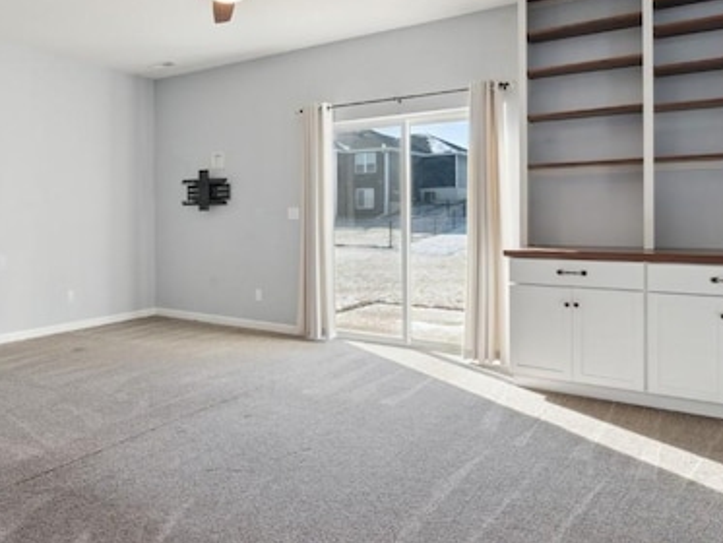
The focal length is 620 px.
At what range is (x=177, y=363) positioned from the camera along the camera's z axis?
5.06 meters

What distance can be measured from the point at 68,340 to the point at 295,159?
2.86 metres

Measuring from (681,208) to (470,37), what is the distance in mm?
2083

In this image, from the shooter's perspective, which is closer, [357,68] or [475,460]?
[475,460]

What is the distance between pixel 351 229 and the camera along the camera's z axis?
6172 millimetres

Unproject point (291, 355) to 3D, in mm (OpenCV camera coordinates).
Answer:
(-617, 714, 5415)

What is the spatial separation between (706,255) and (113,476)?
11.7 feet

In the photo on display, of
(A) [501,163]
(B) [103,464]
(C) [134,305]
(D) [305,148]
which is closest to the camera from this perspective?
(B) [103,464]

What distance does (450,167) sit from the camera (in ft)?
18.2

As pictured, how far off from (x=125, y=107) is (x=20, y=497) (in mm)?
5207

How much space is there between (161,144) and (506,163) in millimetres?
4174

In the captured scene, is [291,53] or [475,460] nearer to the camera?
[475,460]

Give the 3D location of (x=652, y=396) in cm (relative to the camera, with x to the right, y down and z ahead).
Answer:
(179, 76, 424)

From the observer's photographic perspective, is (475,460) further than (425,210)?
No

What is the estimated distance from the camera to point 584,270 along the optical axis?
433cm

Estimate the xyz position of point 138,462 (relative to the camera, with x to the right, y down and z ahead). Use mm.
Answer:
(-1117, 947, 3090)

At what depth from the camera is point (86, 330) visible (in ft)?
20.8

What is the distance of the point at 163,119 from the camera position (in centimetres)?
715

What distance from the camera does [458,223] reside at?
5512mm

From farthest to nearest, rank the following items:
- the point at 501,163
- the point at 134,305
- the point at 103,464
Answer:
the point at 134,305, the point at 501,163, the point at 103,464

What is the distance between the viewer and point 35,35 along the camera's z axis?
5.28 m

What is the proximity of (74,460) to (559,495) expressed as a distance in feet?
7.54

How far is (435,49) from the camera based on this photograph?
17.7 feet
